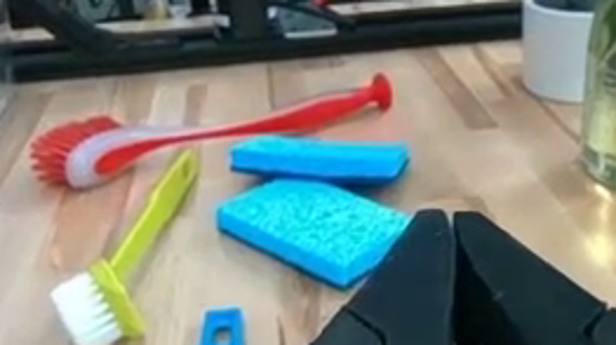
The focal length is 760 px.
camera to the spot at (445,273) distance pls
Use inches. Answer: About 3.3 in
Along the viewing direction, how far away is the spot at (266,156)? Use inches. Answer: About 19.4 in
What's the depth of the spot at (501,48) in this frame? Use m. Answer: About 0.722 m
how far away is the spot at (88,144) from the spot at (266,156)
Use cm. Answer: About 12.0 cm
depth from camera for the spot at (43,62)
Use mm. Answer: About 725 mm
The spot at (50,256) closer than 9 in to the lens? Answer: No
